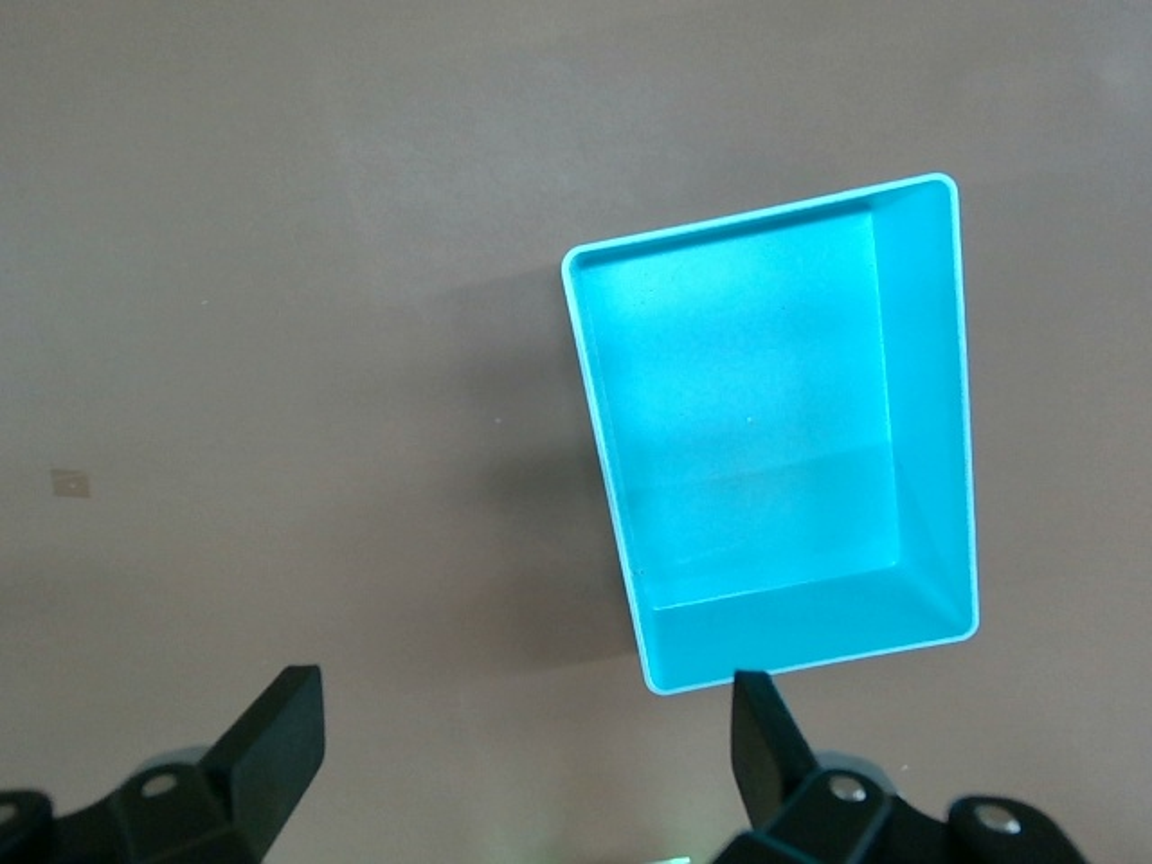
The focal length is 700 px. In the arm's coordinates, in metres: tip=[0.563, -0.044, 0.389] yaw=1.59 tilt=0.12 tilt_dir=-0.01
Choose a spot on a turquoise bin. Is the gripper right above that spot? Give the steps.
Turquoise bin: at (774, 368)
Spot straight below the gripper: (562, 393)
Gap right in the picture: about 0.163 m
Gap up in the picture: about 0.019 m
Picture right, in the arm's axes = (cos(yaw), sin(yaw)) = (cos(1.59), sin(1.59)) = (-0.019, 1.000)
Picture up, in the arm's axes = (-sin(yaw), cos(yaw)) = (-1.000, -0.019)
Move = gap right * picture right + gap up * picture up = 0.163 * (-0.019, 1.000) + 0.019 * (-1.000, -0.019) = (-0.022, 0.163) m
New position = tip + move = (0.563, -0.044) + (-0.022, 0.163) = (0.541, 0.119) m
Distance to move = sqrt((-0.022)^2 + 0.163^2) = 0.164 m
Lined up (within 0.02 m)? 0.164 >= 0.02, so no
